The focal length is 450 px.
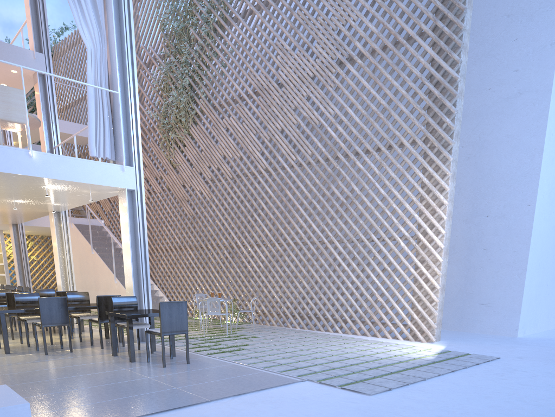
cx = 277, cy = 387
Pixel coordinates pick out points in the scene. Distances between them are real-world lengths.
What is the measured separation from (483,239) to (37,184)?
13.2 feet

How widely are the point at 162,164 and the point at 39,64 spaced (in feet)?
5.56

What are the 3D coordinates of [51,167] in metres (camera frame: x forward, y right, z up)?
(3.14, -1.60, 1.55)

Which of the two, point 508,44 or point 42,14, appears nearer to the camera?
point 508,44

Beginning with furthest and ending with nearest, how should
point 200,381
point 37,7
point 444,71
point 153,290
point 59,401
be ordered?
point 153,290, point 37,7, point 444,71, point 200,381, point 59,401

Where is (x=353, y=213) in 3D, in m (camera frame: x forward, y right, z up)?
(4.21, 0.71, 1.65)

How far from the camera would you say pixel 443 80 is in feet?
11.4

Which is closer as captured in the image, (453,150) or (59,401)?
(59,401)

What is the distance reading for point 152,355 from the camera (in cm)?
325

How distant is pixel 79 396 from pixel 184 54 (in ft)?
16.5

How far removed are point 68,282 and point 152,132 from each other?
8.12 ft

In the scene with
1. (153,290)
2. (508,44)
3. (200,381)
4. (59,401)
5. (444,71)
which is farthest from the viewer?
(153,290)

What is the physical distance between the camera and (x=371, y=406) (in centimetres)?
209

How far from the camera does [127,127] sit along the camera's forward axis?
349 cm

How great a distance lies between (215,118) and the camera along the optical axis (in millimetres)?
5156

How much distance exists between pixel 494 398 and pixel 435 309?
1.91 m

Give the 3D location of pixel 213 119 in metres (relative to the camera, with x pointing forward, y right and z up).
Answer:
(5.18, -0.74, 3.12)

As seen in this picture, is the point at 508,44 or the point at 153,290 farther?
the point at 153,290

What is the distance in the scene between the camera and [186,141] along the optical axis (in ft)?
18.2

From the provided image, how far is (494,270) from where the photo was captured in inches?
174

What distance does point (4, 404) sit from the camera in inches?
64.5

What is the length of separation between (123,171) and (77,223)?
12.7 feet

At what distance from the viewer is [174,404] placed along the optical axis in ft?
6.76
